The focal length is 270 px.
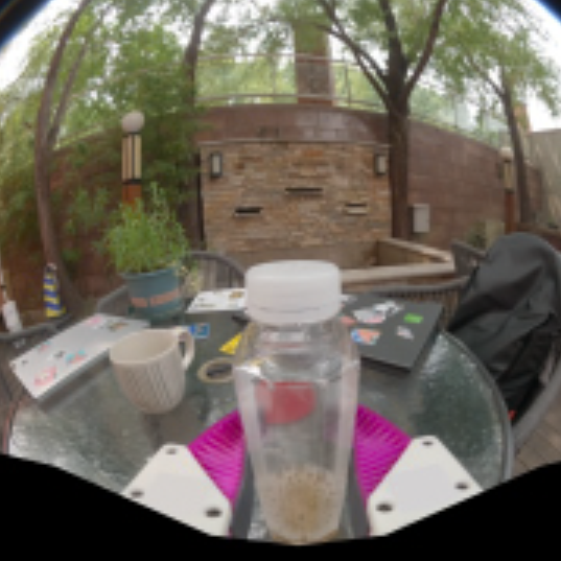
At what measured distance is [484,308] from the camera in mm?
495

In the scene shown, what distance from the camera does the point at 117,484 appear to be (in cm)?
16.3

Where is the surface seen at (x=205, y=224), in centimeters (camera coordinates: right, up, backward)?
(-95.8, 72.0, -334.3)

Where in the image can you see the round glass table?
(449, 402)

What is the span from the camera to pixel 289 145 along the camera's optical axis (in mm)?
3276

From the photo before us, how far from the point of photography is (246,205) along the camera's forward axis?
3373 mm

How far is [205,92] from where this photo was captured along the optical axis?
3.008 meters

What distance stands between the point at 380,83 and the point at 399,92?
31.7cm

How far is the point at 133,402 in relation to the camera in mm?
267

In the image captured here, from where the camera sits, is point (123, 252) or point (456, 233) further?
point (456, 233)

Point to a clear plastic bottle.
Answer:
(296, 402)

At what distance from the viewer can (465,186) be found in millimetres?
3979

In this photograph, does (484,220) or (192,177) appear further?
(484,220)

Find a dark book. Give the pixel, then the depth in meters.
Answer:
[399,333], 0.406 meters

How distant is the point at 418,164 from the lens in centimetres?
374.0

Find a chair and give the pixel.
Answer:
(556, 393)

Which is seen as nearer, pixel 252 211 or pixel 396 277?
pixel 396 277

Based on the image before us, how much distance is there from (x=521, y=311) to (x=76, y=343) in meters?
0.912

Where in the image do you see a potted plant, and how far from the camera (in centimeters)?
(148, 249), 56.1 centimeters

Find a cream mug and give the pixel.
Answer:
[148,365]

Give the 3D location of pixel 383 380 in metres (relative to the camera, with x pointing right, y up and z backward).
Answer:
(0.133, -0.129, -0.320)

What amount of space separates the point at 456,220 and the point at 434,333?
4824 mm

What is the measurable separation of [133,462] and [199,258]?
42.33 inches
